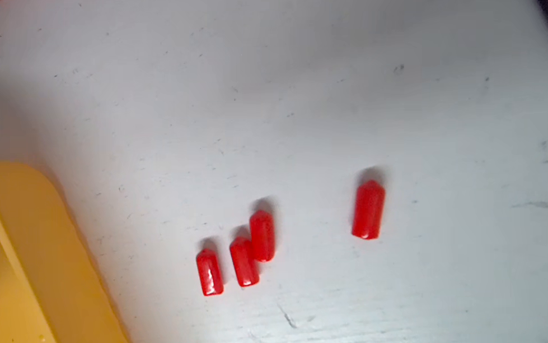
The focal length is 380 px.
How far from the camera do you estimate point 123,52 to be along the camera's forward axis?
20.4cm

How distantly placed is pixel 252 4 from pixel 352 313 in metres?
0.148

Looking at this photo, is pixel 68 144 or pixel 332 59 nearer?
pixel 332 59

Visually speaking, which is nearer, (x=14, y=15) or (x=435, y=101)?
(x=435, y=101)

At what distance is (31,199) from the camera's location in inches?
7.13

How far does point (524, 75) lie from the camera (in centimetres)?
18.4

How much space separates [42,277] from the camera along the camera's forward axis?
0.531 ft

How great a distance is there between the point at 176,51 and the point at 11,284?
0.613 feet

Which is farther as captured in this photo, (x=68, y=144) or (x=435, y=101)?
(x=68, y=144)

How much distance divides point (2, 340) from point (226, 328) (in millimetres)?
176

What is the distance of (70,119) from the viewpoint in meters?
0.211

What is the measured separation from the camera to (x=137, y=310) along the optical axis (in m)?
0.214

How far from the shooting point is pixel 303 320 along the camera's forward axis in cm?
20.2

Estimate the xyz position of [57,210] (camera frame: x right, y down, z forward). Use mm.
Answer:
(-130, 21, 203)

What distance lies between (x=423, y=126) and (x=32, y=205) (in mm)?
193

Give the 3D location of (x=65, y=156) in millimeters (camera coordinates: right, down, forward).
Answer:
(-129, -10, 213)

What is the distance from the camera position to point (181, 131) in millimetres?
203

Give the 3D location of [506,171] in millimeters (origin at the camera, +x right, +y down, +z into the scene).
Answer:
(90, 2, 187)

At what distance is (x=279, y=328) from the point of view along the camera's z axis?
8.03 inches

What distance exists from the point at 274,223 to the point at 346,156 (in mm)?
45

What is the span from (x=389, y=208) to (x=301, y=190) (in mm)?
39
